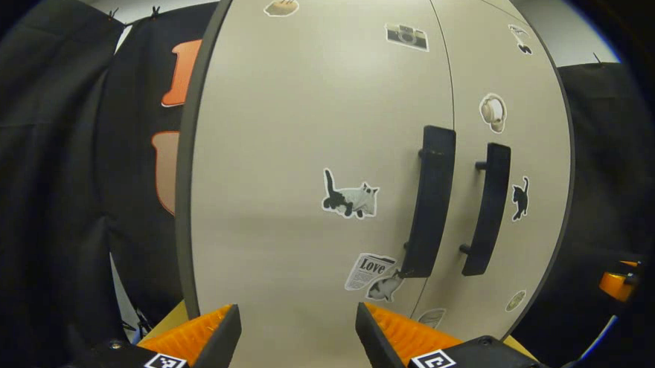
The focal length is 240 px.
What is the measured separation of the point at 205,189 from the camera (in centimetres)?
18.7

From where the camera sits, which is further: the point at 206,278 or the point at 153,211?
the point at 153,211

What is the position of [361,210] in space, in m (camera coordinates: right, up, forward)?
(0.030, -0.026, 0.203)

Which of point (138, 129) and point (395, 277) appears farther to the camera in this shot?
point (138, 129)

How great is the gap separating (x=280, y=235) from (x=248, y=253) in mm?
36

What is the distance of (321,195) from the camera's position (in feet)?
0.65

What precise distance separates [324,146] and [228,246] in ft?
0.43

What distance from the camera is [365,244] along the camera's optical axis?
206 millimetres

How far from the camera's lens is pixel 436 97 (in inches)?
8.02

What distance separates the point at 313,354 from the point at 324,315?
3.08 inches

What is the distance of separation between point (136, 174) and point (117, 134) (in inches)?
6.97

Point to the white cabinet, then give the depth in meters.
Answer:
[284, 166], 0.193 meters

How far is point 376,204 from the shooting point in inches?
8.03

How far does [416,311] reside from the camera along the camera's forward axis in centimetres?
22.4

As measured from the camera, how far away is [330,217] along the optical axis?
20.0 centimetres

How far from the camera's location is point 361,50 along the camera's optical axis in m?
0.20

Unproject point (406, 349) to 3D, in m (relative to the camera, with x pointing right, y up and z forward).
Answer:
(0.039, -0.083, 0.079)

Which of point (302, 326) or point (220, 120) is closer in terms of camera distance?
point (220, 120)
